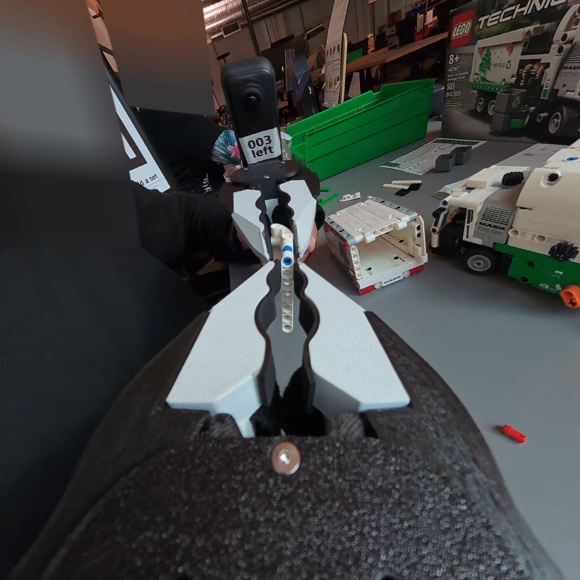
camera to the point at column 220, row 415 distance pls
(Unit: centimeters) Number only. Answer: 6.0
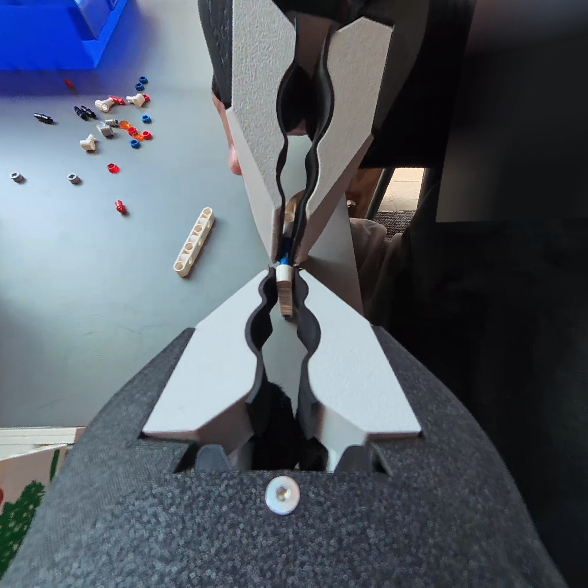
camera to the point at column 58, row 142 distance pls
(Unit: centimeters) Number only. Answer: 24.4
